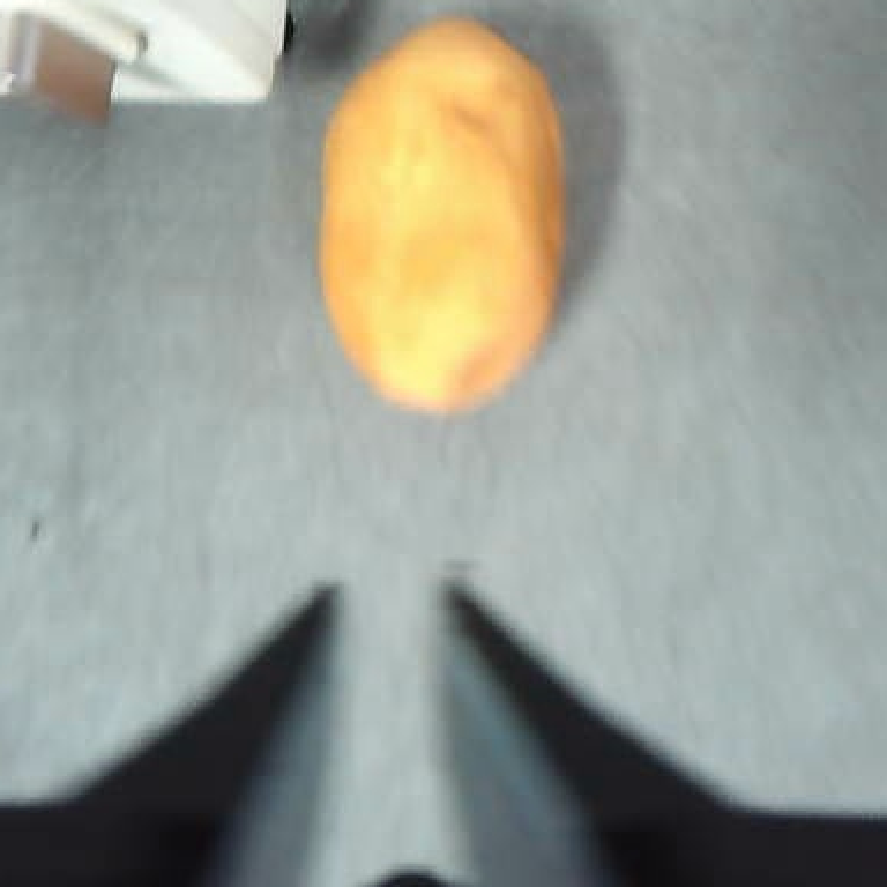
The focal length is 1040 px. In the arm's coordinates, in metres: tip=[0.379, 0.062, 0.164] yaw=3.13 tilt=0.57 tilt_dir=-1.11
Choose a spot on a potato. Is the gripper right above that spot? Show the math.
Potato: at (444, 213)
Where the gripper would land: (554, 571)
Error right in the picture ≈ -0.016 m
Error up in the picture ≈ 0.081 m
Picture right, in the arm's axes = (cos(yaw), sin(yaw)) = (cos(3.13), sin(3.13)) = (-1.000, 0.012)
Picture up, in the arm's axes = (-sin(yaw), cos(yaw)) = (-0.012, -1.000)
Move = error right · picture right + error up · picture up = -0.016 · (-1.000, 0.012) + 0.081 · (-0.012, -1.000) = (0.015, -0.081) m
Goal = tip + move = (0.379, 0.062) + (0.015, -0.081) = (0.394, -0.019) m
Length of the move = √(0.015² + (-0.081)²) = 0.082 m
Lined up (within 0.02 m)? 0.082 ≥ 0.02, so no
